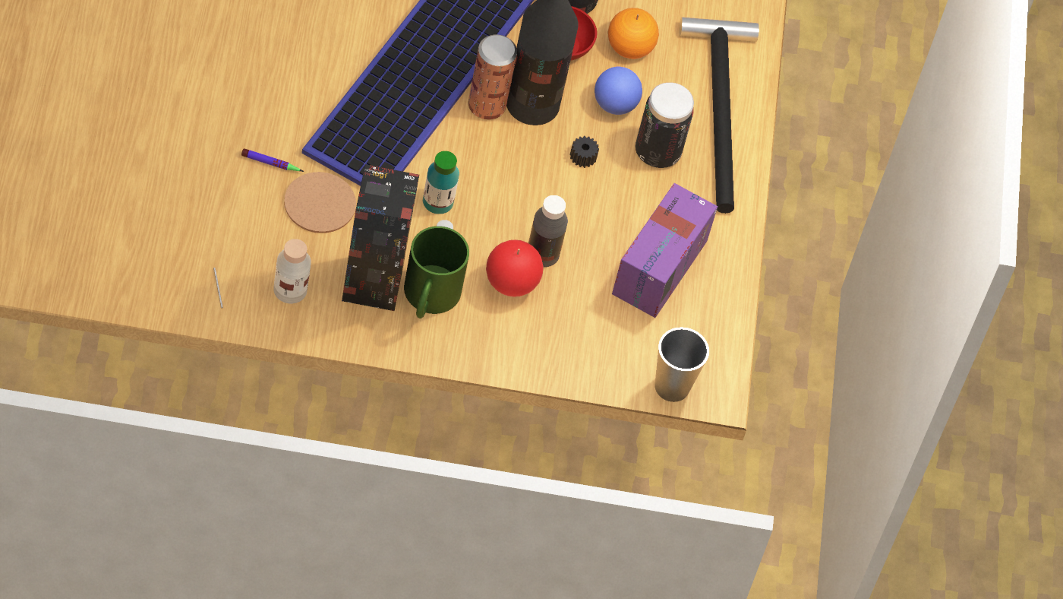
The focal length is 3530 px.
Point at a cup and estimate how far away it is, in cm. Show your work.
Position in the image: (679, 362)
Endpoints: (660, 396), (693, 330)
Size in the image = sqrt((693 - 660)^2 + (396 - 330)^2) = 74 px
True size: about 9.9 cm
Distance = focal length * true size / size in the image = 3530 * 9.9 / 74 = 472.3 cm
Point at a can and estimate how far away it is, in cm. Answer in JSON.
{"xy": [492, 77], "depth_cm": 480.3}
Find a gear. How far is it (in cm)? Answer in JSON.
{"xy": [584, 151], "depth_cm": 485.4}
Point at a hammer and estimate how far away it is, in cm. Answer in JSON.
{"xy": [721, 94], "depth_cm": 493.4}
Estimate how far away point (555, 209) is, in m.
4.68
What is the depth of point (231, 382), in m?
5.45
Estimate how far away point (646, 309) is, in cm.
474.3
